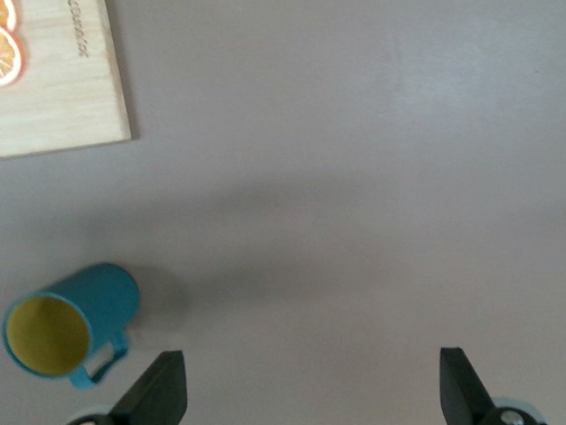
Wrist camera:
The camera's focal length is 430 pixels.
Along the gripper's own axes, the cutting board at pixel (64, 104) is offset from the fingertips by 0.26m to the left, 0.12m up and 0.28m forward.
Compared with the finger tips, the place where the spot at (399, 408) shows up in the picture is lower.
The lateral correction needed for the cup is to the left.
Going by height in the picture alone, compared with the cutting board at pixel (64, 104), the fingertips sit lower.
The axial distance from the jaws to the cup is 0.27m.
